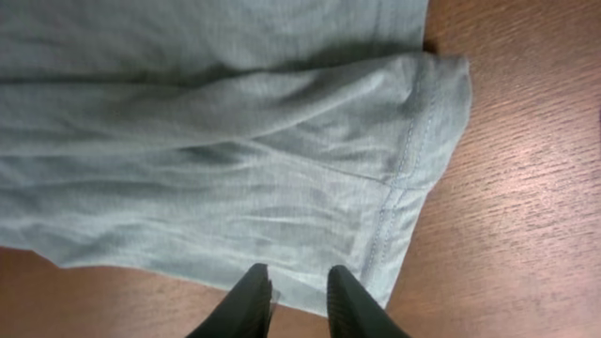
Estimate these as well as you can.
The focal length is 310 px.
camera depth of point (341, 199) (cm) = 16
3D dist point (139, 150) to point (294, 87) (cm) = 9
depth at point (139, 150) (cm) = 17
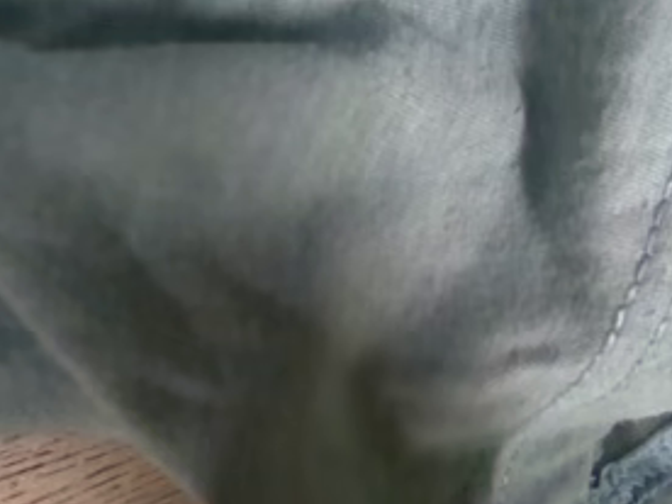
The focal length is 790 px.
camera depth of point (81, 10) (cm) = 9
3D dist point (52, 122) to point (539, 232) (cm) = 5
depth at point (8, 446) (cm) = 12
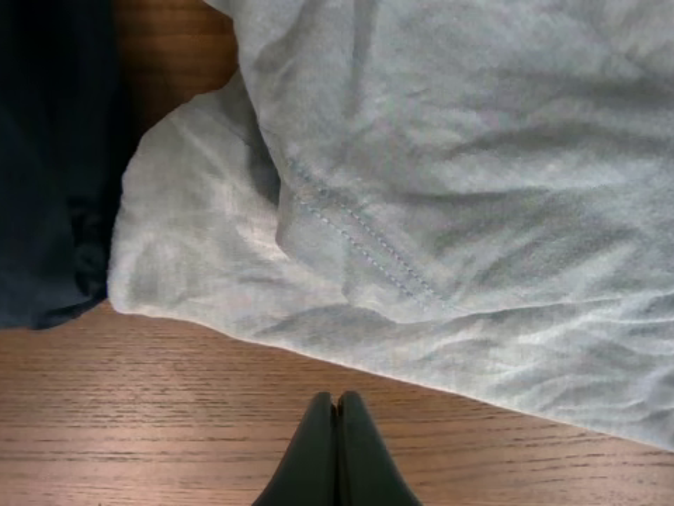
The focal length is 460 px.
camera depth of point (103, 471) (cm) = 22
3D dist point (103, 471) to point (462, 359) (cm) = 18
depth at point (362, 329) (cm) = 16
